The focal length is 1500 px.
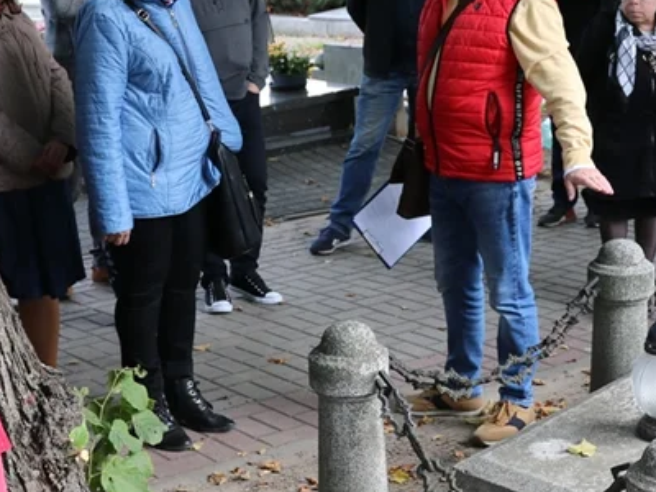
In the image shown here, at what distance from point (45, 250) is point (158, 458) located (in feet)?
2.94

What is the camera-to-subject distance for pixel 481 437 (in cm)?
566

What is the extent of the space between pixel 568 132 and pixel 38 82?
6.56ft

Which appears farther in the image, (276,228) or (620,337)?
(276,228)

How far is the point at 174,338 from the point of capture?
583cm

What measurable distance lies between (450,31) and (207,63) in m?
0.90

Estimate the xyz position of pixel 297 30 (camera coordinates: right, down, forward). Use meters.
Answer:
(-0.42, -2.99, 20.80)

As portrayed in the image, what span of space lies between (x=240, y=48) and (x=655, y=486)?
445 centimetres

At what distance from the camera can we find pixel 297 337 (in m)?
7.32

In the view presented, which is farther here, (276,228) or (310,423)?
(276,228)

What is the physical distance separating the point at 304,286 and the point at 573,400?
2.28m

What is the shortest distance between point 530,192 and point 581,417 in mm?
965

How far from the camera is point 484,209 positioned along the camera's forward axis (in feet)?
18.2

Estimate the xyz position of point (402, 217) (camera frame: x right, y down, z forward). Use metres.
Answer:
(0.30, -0.11, 5.96)

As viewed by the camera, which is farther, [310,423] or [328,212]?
[328,212]

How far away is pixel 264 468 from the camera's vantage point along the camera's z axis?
575 cm

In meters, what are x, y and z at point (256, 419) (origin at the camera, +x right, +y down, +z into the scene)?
(-0.29, 0.70, 6.27)

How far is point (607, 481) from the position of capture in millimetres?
4423

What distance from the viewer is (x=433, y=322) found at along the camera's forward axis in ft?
24.6

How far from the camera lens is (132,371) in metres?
4.40

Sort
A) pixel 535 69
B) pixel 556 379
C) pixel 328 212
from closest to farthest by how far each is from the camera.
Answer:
pixel 535 69 < pixel 556 379 < pixel 328 212

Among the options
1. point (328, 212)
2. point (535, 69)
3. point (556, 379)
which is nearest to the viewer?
point (535, 69)

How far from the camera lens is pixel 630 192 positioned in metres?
6.58
